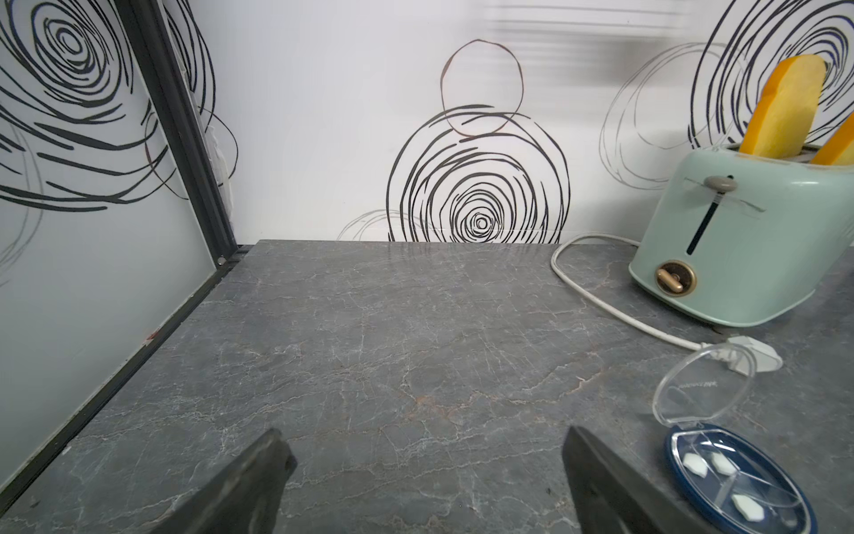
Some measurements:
Q: Is the white pill at pixel [748, 507] on the gripper's right or left side? Reply in plain English.
A: That's right.
Q: Moving forward 6 cm along where it's aimed, does the hand stay short of the white pill at pixel [748, 507]? Answer yes or no.
A: no
